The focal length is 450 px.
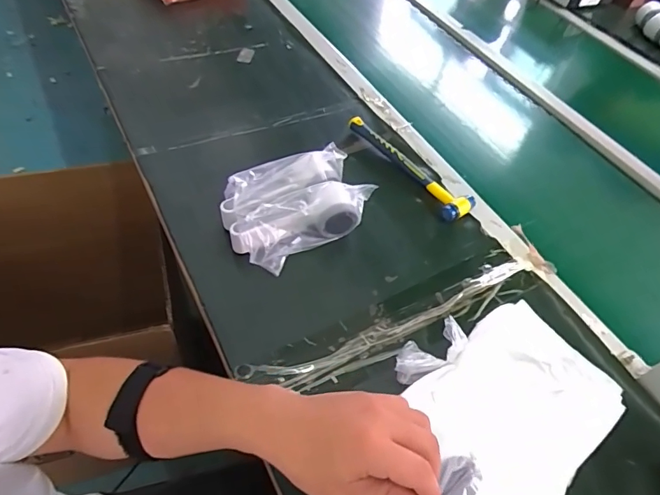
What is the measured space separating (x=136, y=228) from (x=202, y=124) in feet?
1.113

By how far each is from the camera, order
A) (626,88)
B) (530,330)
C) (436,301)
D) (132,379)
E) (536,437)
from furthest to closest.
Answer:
(626,88), (436,301), (530,330), (536,437), (132,379)

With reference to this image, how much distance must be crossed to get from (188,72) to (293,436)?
2.319ft

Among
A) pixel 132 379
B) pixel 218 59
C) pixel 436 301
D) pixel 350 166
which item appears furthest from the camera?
pixel 218 59

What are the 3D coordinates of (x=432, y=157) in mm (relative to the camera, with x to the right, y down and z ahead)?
(171, -150, 748)

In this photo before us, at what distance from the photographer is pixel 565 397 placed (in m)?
0.450

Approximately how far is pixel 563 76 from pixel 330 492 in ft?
5.956

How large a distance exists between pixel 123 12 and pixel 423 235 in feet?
2.484

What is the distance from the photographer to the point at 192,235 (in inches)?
23.51

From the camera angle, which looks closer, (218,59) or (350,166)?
(350,166)

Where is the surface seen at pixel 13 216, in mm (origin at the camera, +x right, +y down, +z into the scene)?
(-597, -58, 846)

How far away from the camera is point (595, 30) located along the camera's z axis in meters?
1.125

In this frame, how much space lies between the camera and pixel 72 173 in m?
0.841

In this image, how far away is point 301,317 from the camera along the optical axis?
53.4 centimetres

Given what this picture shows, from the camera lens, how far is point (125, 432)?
35.8cm

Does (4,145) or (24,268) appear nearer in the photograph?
(24,268)

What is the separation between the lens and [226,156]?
683mm

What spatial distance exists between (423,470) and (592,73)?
70.09 inches

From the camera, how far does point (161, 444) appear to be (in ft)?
1.166

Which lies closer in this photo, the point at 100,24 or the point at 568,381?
the point at 568,381

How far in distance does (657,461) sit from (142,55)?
96.5cm

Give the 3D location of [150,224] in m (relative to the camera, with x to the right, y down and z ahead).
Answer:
(-0.376, -0.047, 0.940)

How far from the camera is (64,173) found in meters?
0.836
